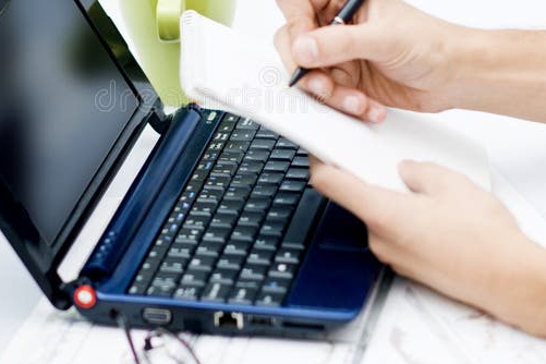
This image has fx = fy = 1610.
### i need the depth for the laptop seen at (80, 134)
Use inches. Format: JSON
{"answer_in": 35.8}

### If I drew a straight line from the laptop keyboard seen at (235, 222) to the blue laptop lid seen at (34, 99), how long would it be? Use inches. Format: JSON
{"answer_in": 5.1}

